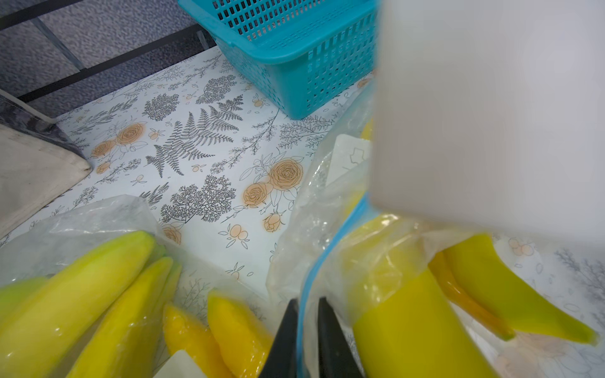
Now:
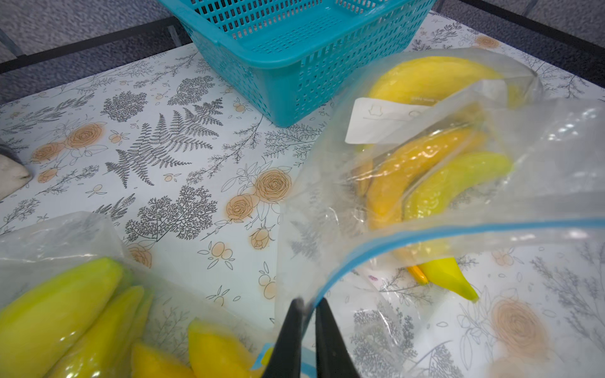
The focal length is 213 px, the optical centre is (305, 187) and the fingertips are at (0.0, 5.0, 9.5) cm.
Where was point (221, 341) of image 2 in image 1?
[235, 308]
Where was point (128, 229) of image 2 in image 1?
[163, 212]
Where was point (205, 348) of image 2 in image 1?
[221, 312]
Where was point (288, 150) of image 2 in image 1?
[301, 141]
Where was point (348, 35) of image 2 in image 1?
[356, 24]
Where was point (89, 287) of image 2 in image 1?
[129, 252]
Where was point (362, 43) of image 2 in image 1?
[373, 31]
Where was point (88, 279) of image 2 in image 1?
[128, 246]
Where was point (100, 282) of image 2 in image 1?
[138, 248]
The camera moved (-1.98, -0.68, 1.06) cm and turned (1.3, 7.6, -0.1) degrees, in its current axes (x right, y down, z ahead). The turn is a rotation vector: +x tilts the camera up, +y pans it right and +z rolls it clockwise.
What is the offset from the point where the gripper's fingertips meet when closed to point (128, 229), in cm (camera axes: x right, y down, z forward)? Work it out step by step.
In image 1: (163, 212)
Lens distortion: small
With the camera's turn undone = (163, 212) rotated by (-1.3, -7.6, 0.1) degrees = (117, 220)
Disparity in x = 117 - 128 = -11 px
Pixels from centre = 117 - 305 = -188 px
Depth = (focal length · move right - pixels from centre · move ahead) / disparity = (213 · (-1.98) - (-188) · 1.06) / (-11) = (-421.74 - (-199.28)) / (-11) = -222.46 / (-11) = 20.2 cm
Right of the camera ≈ -16.9 cm
Down from the camera ≈ 3.8 cm
Offset = (right, down, depth) - fingertips = (-16.9, 3.8, 20.2) - (0.0, 5.0, 9.5) = (-16.9, -1.2, 10.7) cm
Between the fingers? no
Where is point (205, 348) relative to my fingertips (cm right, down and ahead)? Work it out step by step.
In image 1: (221, 312)
Lens distortion: small
With the camera's turn undone = (221, 312) rotated by (-1.3, -7.6, 0.1) degrees = (185, 327)
Disparity in y = 327 - 348 = -21 px
Pixels from centre = 327 - 187 = 140 px
Depth = (focal length · move down - pixels from centre · move ahead) / disparity = (213 · (-0.68) - 140 · 1.06) / (-21) = (-144.84 - 148.4) / (-21) = -293.24 / (-21) = 14.0 cm
Right of the camera ≈ -6.6 cm
Down from the camera ≈ 9.9 cm
Offset = (right, down, depth) - fingertips = (-6.6, 9.9, 14.0) - (0.0, 5.0, 9.5) = (-6.6, 4.9, 4.5) cm
Between the fingers? no
